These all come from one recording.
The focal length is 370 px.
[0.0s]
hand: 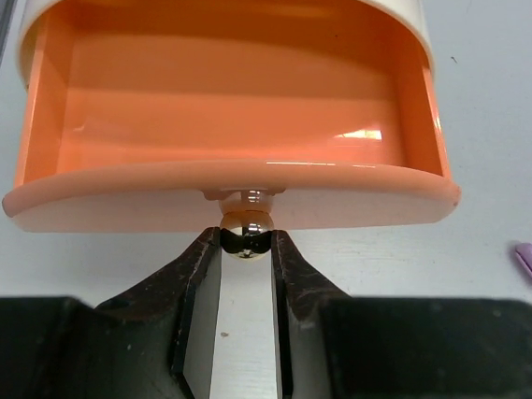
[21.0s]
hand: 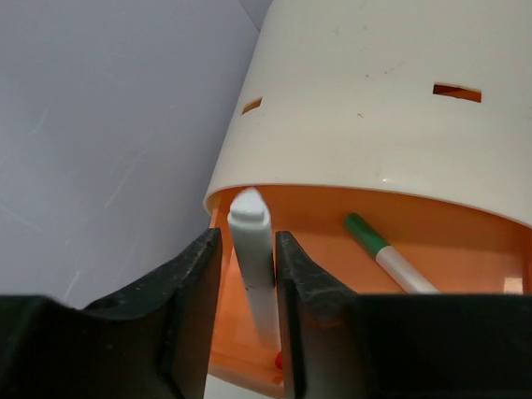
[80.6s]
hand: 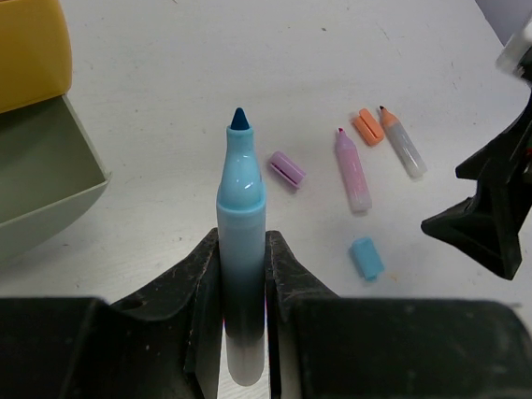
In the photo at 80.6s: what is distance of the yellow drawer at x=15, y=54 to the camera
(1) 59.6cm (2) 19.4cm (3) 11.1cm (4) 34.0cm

2

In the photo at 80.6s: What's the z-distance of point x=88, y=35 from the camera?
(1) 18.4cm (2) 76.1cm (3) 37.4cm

3

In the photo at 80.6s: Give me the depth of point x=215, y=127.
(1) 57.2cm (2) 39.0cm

2

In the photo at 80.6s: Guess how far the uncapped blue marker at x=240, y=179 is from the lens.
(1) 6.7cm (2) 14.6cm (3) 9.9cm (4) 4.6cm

3

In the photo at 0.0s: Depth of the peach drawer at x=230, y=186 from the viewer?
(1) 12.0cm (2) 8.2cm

1

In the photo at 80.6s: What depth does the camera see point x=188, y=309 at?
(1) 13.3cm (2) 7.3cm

2

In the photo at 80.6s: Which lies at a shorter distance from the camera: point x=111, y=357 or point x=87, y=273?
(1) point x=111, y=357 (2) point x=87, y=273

1

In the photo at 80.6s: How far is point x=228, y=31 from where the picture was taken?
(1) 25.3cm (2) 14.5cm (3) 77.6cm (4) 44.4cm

4

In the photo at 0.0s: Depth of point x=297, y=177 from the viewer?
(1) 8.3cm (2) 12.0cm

2

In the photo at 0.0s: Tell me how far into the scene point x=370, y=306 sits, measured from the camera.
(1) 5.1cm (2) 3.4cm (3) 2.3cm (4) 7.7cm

2

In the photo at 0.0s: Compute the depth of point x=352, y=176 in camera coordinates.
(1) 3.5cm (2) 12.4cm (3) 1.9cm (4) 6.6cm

2

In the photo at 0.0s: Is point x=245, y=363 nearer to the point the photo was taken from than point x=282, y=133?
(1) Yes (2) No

2

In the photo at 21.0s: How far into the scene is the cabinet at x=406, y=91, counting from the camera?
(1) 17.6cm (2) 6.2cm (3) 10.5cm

1

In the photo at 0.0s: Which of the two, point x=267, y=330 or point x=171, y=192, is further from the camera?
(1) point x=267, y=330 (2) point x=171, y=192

1

